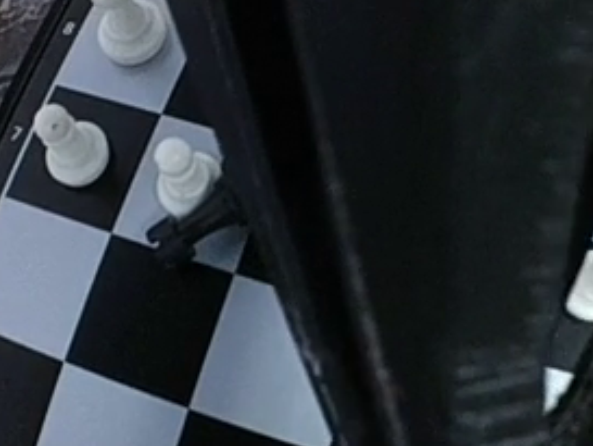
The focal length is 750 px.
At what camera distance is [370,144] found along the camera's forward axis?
4.5 cm

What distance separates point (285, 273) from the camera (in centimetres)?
6.6

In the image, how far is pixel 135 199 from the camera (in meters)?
0.175

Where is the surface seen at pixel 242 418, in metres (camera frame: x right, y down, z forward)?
(-0.012, 0.042, 0.157)

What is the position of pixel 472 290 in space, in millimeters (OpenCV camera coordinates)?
(12, 4, 48)

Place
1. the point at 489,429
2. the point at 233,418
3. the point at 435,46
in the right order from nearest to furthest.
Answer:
the point at 435,46
the point at 489,429
the point at 233,418

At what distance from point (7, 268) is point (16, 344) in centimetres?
1.9

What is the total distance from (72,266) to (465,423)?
0.133m

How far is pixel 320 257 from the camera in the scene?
2.55 inches

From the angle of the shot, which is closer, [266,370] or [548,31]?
[548,31]

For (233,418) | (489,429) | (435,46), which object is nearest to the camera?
(435,46)

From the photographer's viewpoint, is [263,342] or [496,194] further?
[263,342]

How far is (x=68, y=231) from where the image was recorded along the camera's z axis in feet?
0.571

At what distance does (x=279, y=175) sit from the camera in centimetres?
6.2

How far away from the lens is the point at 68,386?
0.534 feet

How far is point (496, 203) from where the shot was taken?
0.044 m

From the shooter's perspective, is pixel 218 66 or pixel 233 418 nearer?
pixel 218 66

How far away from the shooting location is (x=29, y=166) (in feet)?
0.592

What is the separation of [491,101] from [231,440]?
0.428 ft

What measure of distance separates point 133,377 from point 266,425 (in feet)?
0.104

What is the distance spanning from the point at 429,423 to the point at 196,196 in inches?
4.57

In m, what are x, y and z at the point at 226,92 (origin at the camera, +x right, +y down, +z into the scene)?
(-0.006, -0.011, 0.063)

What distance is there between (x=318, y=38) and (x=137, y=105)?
0.473 feet
